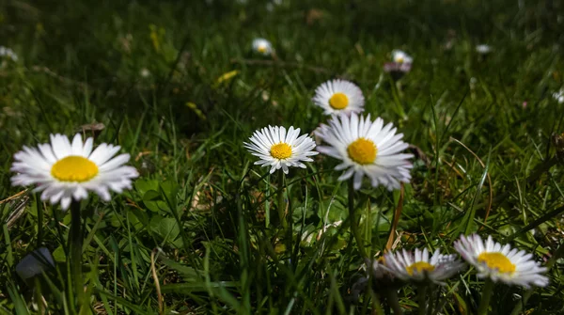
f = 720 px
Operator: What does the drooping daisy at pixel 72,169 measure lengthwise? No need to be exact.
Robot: 2cm
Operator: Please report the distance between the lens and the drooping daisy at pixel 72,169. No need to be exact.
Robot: 13cm
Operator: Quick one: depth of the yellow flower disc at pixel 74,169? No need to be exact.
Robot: 13cm
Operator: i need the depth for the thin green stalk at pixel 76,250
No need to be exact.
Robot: 14cm
